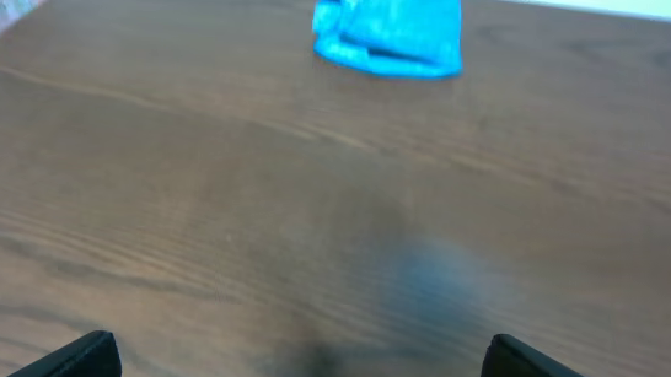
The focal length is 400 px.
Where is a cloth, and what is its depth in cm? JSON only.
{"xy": [387, 32], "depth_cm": 44.6}
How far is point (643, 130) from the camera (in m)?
0.402
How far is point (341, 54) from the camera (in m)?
0.461
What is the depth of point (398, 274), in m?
0.314
